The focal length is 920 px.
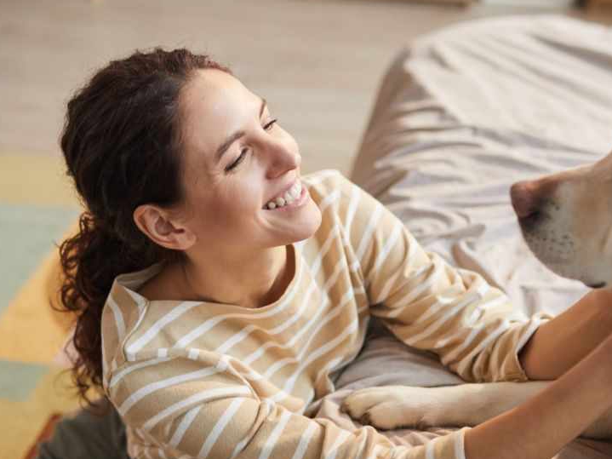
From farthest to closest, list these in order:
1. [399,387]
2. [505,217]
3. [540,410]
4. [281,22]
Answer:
1. [281,22]
2. [505,217]
3. [399,387]
4. [540,410]

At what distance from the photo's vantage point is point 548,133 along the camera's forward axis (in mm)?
2073

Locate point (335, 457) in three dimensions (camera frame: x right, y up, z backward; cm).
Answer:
(4, -29, -117)

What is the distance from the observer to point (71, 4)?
16.6 feet

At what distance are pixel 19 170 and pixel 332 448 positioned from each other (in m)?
2.44

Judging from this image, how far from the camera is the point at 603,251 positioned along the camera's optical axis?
43.3 inches

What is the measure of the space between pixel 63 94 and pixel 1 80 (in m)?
0.34

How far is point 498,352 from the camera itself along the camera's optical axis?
4.53ft

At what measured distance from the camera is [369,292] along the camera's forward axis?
1.50 m

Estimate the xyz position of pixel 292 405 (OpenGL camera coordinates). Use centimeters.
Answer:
(-2, -26, -134)

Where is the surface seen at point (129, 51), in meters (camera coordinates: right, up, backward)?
(-0.81, 0.82, -4.32)

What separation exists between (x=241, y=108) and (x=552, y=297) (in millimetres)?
662

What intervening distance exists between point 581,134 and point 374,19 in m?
3.11

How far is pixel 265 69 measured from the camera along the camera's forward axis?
14.0 ft

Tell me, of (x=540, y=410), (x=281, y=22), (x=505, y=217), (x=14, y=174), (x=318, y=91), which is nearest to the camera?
(x=540, y=410)

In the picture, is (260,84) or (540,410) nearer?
(540,410)

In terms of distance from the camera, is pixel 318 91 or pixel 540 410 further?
pixel 318 91

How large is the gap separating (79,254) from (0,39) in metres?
3.41

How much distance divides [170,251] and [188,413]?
1.01 feet

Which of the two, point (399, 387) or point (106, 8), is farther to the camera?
point (106, 8)

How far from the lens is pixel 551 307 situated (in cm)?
156

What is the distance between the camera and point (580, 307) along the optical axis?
4.18 feet

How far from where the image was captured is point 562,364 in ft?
4.29
